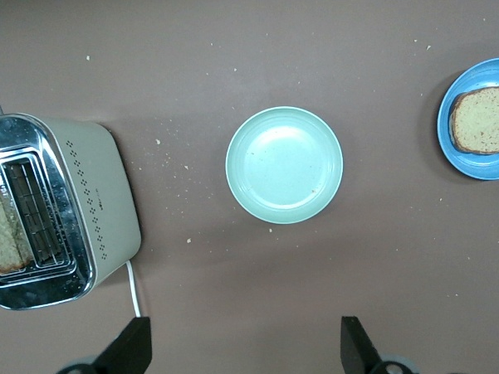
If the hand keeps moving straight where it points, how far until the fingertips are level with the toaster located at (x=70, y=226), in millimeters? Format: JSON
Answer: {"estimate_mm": 239}
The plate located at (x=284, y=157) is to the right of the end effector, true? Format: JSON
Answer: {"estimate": true}
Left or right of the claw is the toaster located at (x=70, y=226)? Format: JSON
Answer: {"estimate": "left"}
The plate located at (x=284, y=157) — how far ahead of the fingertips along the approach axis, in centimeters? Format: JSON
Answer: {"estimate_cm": 40.6}
